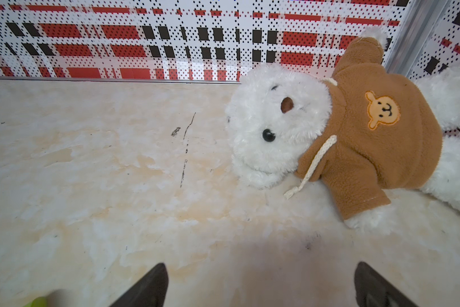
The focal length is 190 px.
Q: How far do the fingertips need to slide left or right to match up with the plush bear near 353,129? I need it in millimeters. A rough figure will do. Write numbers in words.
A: ninety-four millimetres to the right
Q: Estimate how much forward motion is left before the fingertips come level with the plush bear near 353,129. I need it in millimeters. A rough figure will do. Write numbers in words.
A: one hundred twenty-two millimetres
